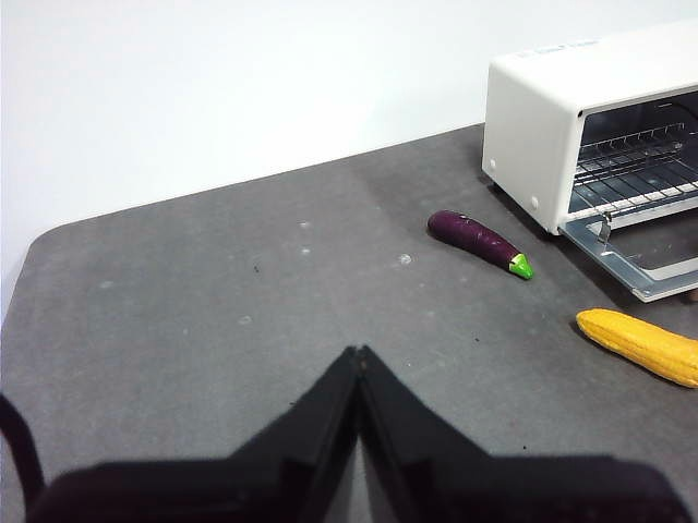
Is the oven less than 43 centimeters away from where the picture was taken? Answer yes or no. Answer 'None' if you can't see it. No.
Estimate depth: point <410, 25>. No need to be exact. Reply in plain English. From the viewpoint of this photo, point <410, 25> is 85 centimeters away.
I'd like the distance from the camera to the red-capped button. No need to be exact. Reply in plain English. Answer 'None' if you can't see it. None
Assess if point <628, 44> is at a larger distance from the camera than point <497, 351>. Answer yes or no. Yes.
